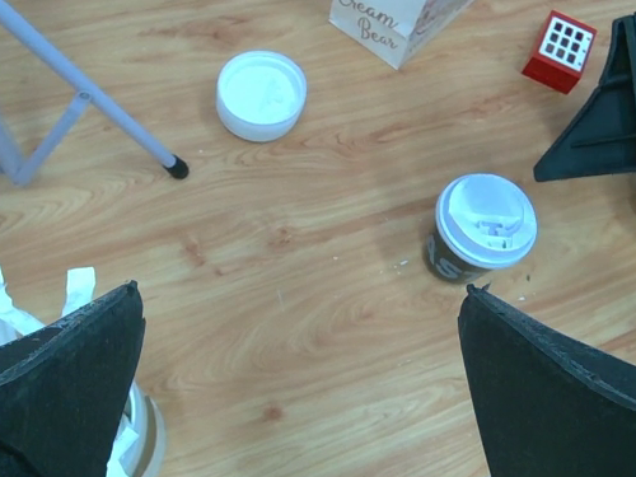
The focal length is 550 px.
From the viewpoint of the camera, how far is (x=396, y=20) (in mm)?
616

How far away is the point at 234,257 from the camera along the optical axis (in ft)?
1.770

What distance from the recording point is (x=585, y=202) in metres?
0.627

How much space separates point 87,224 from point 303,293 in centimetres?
22.2

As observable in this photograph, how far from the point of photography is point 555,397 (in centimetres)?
9.4

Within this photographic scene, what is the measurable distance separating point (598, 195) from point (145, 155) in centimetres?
50.8

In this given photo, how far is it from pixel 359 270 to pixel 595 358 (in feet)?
1.493

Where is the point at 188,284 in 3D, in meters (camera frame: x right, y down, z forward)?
(-0.123, 0.043, 0.521)

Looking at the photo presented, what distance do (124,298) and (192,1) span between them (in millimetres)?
632

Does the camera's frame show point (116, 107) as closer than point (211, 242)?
Yes

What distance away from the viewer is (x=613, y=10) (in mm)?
775

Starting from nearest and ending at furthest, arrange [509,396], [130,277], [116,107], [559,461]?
1. [559,461]
2. [509,396]
3. [116,107]
4. [130,277]

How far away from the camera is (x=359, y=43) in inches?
26.74

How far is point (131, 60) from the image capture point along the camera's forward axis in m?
0.620

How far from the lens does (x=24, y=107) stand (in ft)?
1.889

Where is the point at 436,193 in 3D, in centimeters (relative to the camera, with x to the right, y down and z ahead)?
(12.9, -4.9, 60.4)

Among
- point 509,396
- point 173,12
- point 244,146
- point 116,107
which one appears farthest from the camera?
point 173,12

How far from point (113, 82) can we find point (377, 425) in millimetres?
456

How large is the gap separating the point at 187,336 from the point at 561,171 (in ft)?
1.121

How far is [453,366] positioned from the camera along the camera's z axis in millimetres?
524

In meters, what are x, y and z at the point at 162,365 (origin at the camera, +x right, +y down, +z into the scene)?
(-0.139, 0.113, 0.487)

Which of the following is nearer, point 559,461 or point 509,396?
point 559,461

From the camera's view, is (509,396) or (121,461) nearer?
(509,396)
